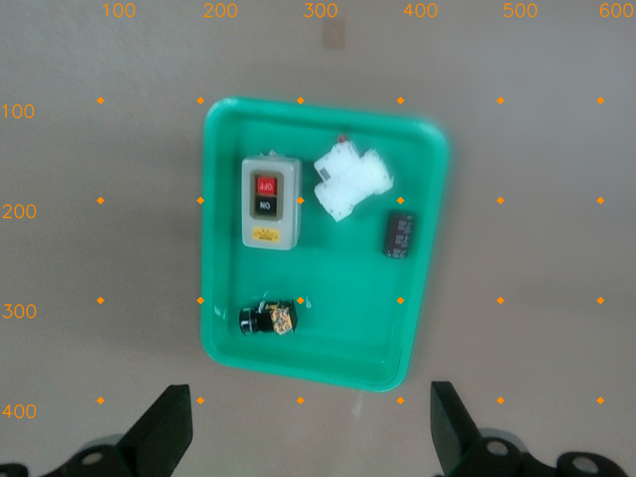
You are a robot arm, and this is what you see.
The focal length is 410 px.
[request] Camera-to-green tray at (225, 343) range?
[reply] Looks like 20.9 inches.
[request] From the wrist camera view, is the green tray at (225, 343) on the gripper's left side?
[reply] Yes.
